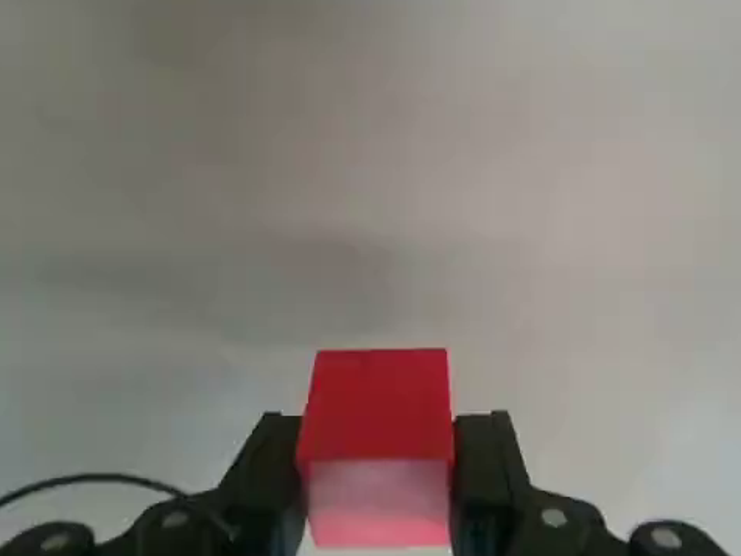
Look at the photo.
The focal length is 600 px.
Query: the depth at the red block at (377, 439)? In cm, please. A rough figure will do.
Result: The red block at (377, 439) has a depth from the camera of 12 cm.
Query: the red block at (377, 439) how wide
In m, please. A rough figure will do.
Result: To grasp the red block at (377, 439), the gripper must open about 0.03 m.
